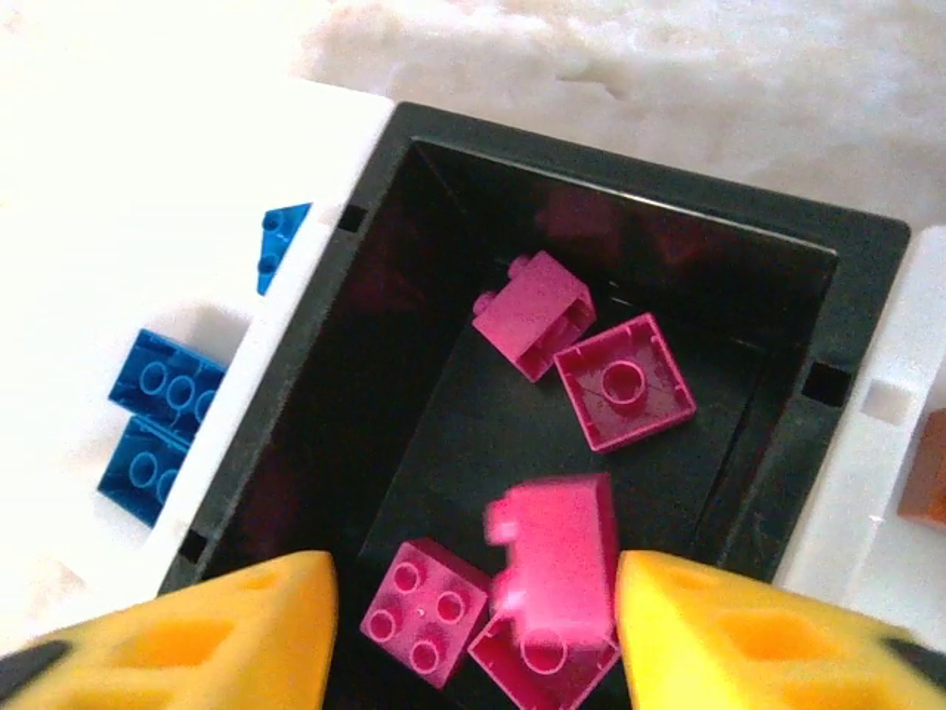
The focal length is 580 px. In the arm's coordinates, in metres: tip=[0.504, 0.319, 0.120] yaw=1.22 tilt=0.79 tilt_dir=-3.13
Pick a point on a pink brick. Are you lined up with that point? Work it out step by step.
Pink brick: at (556, 525)
Spot straight below the gripper: (533, 566)
Error right in the image ≈ 0.005 m
Error up in the image ≈ 0.009 m
Image right, in the arm's axes = (cos(yaw), sin(yaw)) = (cos(1.22), sin(1.22)) = (0.344, 0.939)
Image up, in the arm's axes = (-sin(yaw), cos(yaw)) = (-0.939, 0.344)
Move = error right × image right + error up × image up = 0.005 × (0.344, 0.939) + 0.009 × (-0.939, 0.344) = (-0.007, 0.008) m
Target = tip + move = (0.504, 0.319) + (-0.007, 0.008) = (0.497, 0.327) m
Distance to move = √((-0.007)² + 0.008²) = 0.011 m
Lined up (within 0.02 m)? 0.011 < 0.02, so yes
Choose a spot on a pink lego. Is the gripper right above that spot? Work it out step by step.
Pink lego: at (424, 614)
Spot straight below the gripper: (533, 566)
Error right in the image ≈ -0.045 m
Error up in the image ≈ -0.017 m
Image right, in the arm's axes = (cos(yaw), sin(yaw)) = (cos(1.22), sin(1.22)) = (0.344, 0.939)
Image up, in the arm's axes = (-sin(yaw), cos(yaw)) = (-0.939, 0.344)
Move = error right × image right + error up × image up = -0.045 × (0.344, 0.939) + (-0.017) × (-0.939, 0.344) = (0.000, -0.048) m
Target = tip + move = (0.504, 0.319) + (0.000, -0.048) = (0.504, 0.271) m
Distance to move = √(0.000² + (-0.048)²) = 0.048 m
Lined up (within 0.02 m)? 0.048 ≥ 0.02, so no
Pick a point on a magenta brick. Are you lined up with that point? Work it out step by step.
Magenta brick: at (543, 309)
Spot straight below the gripper: (533, 566)
Error right in the image ≈ -0.002 m
Error up in the image ≈ 0.070 m
Image right, in the arm's axes = (cos(yaw), sin(yaw)) = (cos(1.22), sin(1.22)) = (0.344, 0.939)
Image up, in the arm's axes = (-sin(yaw), cos(yaw)) = (-0.939, 0.344)
Move = error right × image right + error up × image up = -0.002 × (0.344, 0.939) + 0.070 × (-0.939, 0.344) = (-0.066, 0.022) m
Target = tip + move = (0.504, 0.319) + (-0.066, 0.022) = (0.438, 0.341) m
Distance to move = √((-0.066)² + 0.022²) = 0.070 m
Lined up (within 0.02 m)? 0.070 ≥ 0.02, so no
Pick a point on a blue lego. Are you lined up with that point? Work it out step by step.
Blue lego: at (139, 477)
Spot straight below the gripper: (533, 566)
Error right in the image ≈ -0.163 m
Error up in the image ≈ 0.027 m
Image right, in the arm's axes = (cos(yaw), sin(yaw)) = (cos(1.22), sin(1.22)) = (0.344, 0.939)
Image up, in the arm's axes = (-sin(yaw), cos(yaw)) = (-0.939, 0.344)
Move = error right × image right + error up × image up = -0.163 × (0.344, 0.939) + 0.027 × (-0.939, 0.344) = (-0.081, -0.144) m
Target = tip + move = (0.504, 0.319) + (-0.081, -0.144) = (0.423, 0.175) m
Distance to move = √((-0.081)² + (-0.144)²) = 0.165 m
Lined up (within 0.02 m)? 0.165 ≥ 0.02, so no
